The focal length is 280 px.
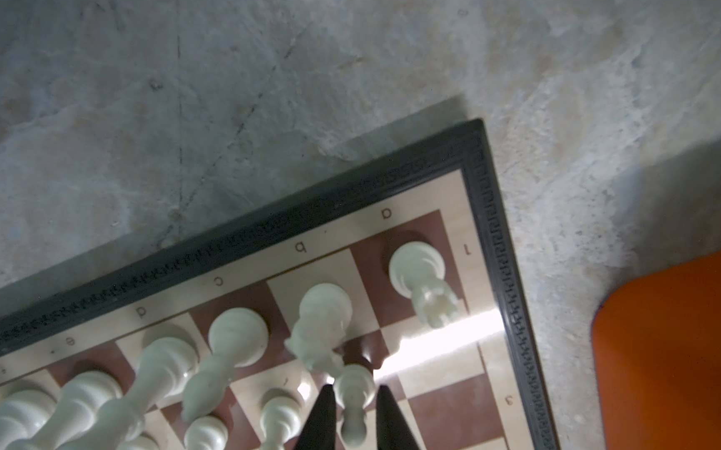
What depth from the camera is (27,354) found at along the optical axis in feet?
0.329

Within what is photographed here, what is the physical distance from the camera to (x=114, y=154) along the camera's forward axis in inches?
3.95

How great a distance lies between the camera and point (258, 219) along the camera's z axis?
0.305ft

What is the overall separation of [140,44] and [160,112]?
0.064 feet

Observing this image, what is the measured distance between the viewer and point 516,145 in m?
0.103

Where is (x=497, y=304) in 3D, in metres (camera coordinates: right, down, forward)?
(0.049, 0.027, 0.100)

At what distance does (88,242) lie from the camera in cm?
10.7

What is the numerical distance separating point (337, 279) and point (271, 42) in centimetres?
7.7

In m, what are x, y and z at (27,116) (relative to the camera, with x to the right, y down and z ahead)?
(-0.116, -0.036, 0.097)

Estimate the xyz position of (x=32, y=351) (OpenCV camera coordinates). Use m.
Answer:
(-0.123, 0.044, 0.100)

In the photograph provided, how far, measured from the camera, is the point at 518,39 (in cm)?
9.5

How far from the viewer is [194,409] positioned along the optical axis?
0.071 meters

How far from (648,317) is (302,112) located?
0.140m

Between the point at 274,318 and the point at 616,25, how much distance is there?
146 millimetres

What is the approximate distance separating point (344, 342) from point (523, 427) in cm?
8.1

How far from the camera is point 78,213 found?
4.12 inches

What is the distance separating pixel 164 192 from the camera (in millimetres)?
104

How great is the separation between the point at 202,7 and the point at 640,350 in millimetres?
183
